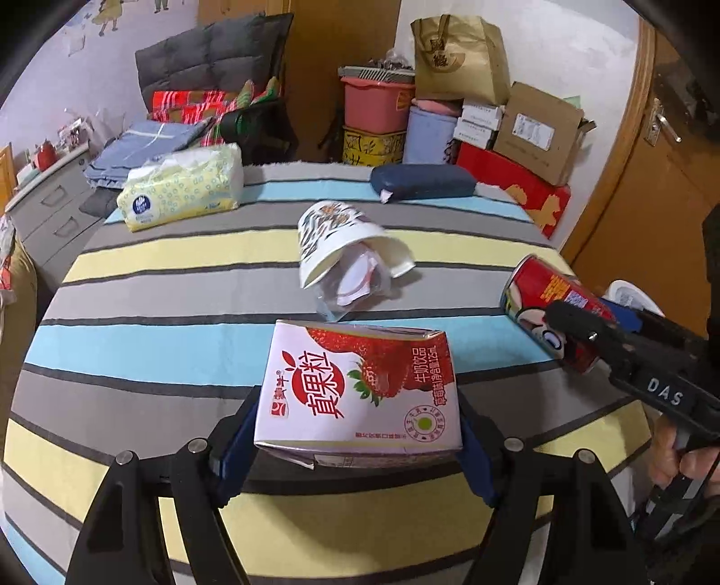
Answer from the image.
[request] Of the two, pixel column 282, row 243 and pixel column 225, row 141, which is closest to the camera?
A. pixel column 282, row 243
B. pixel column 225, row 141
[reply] A
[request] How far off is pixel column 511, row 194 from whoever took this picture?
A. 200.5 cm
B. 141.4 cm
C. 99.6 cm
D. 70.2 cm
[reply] D
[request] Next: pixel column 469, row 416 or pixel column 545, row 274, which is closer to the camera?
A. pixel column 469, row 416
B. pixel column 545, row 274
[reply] A
